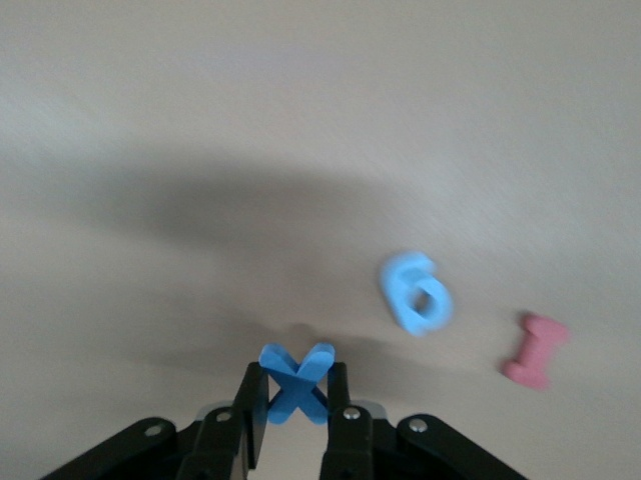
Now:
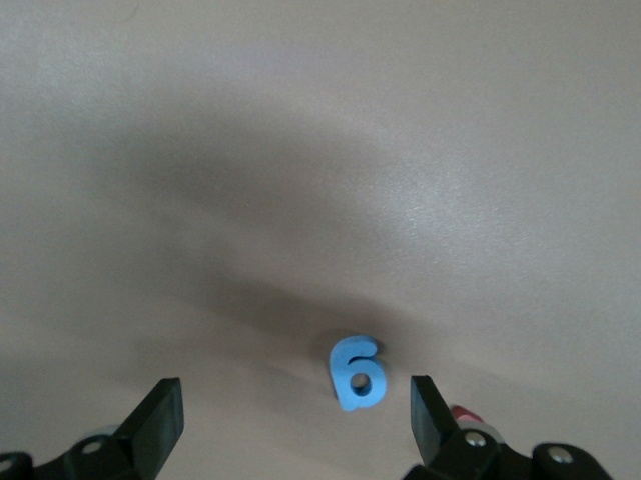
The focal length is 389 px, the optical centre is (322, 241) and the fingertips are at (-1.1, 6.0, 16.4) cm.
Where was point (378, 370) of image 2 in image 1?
[440, 286]
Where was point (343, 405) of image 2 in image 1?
[409, 330]
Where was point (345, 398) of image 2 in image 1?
[410, 321]
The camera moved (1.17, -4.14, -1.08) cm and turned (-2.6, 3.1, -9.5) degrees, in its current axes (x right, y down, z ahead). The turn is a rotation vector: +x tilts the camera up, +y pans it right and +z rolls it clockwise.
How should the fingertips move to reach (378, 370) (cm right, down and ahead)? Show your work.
Same point in image 1: (440, 286)
Lens distortion: small
With the camera's turn undone = (440, 286) rotated by (2.6, -3.1, 9.5) degrees = (410, 284)
Parallax in y = 284 − 370 = -86 px
Pixels from centre = 284 − 241 = 43 px
Depth = (focal length × move down − pixels from centre × move ahead) ÷ parallax = (389 × (-4.14) − 43 × (-1.08)) ÷ (-86) = (-1610.46 − (-46.44)) ÷ (-86) = -1564.02 ÷ (-86) = 18.2 cm
Right of the camera = (x − centre x) × depth ÷ focal length = (378 − 322) × 18.2 ÷ 389 = 2.6 cm
Down from the camera = (y − centre y) × depth ÷ focal length = (370 − 241) × 18.2 ÷ 389 = 6.0 cm
From the fingertips = (right, down, depth) − fingertips = (2.6, 6.0, 18.2) − (-1.1, 6.0, 16.4) = (3.7, 0.0, 1.8) cm
If I closed now, would that point be between the fingertips? no
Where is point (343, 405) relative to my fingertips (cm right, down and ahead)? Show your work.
Same point in image 1: (409, 330)
Lens distortion: small
With the camera's turn undone = (409, 330) rotated by (2.6, -3.1, 9.5) degrees = (372, 322)
Parallax in y = 322 − 405 = -83 px
Pixels from centre = 322 − 241 = 81 px
Depth = (focal length × move down − pixels from centre × move ahead) ÷ parallax = (389 × (-4.14) − 81 × (-1.08)) ÷ (-83) = (-1610.46 − (-87.48)) ÷ (-83) = -1522.98 ÷ (-83) = 18.3 cm
Right of the camera = (x − centre x) × depth ÷ focal length = (343 − 322) × 18.3 ÷ 389 = 1.0 cm
Down from the camera = (y − centre y) × depth ÷ focal length = (405 − 241) × 18.3 ÷ 389 = 7.7 cm
From the fingertips = (right, down, depth) − fingertips = (1.0, 7.7, 18.3) − (-1.1, 6.0, 16.4) = (2.1, 1.7, 1.9) cm
If I closed now, would that point be between the fingertips? no
